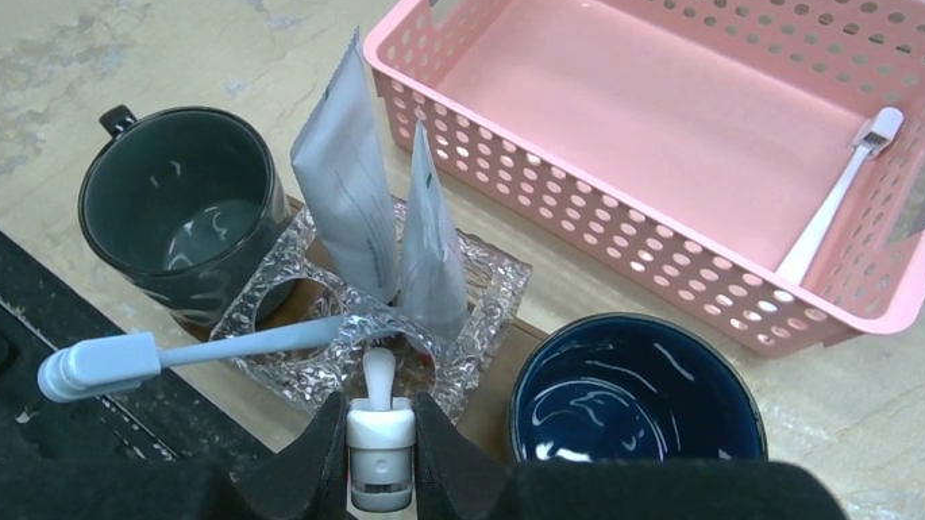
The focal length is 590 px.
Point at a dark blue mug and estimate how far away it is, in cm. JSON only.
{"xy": [631, 393], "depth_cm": 27.1}
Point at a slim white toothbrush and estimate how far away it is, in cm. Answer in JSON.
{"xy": [881, 128], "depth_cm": 35.6}
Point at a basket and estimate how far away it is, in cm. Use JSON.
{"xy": [654, 72], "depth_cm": 41.2}
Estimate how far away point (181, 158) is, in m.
0.306
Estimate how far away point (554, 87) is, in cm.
41.2
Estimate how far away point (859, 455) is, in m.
0.301
